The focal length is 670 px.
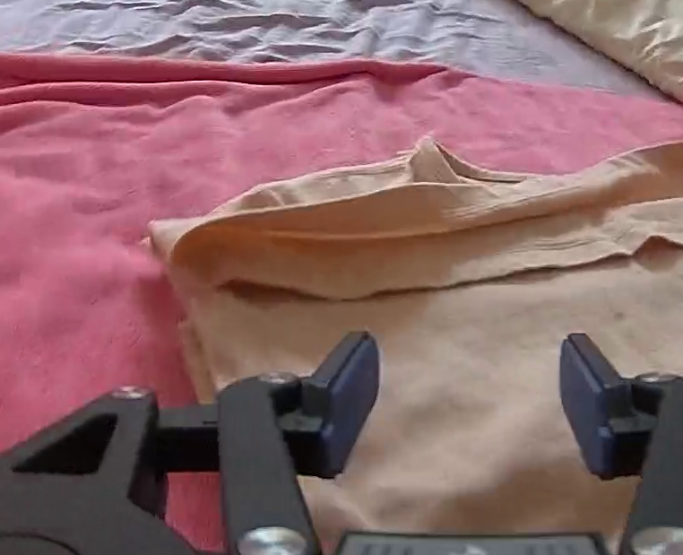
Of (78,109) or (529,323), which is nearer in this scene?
(529,323)

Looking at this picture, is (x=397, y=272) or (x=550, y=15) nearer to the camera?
(x=397, y=272)

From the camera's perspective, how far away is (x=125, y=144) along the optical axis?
337mm

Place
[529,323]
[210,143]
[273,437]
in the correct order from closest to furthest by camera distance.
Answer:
[273,437] → [529,323] → [210,143]

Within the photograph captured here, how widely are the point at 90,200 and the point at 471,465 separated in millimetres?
207

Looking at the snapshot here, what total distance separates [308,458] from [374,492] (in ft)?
0.279

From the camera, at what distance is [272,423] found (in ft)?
0.308

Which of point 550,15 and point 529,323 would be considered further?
point 550,15

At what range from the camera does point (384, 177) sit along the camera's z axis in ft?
0.988

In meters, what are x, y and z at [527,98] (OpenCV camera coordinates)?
(0.130, -0.127, 0.450)

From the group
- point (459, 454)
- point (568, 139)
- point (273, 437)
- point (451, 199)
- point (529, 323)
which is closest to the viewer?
point (273, 437)

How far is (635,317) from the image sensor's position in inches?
10.01

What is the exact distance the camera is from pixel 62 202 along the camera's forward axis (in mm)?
293

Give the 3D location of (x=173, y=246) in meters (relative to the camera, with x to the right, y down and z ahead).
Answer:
(-0.056, -0.009, 0.217)

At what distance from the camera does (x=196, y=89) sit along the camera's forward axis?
0.385 meters

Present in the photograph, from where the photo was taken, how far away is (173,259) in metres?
0.218

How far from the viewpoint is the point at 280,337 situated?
0.722ft

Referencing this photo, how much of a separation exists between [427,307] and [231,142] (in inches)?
6.36

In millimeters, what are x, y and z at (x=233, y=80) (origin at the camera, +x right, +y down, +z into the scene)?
(-71, -121, 406)

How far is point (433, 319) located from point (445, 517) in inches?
3.29

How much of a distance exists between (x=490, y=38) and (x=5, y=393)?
47.9cm

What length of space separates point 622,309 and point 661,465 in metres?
0.198

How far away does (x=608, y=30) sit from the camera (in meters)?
0.539
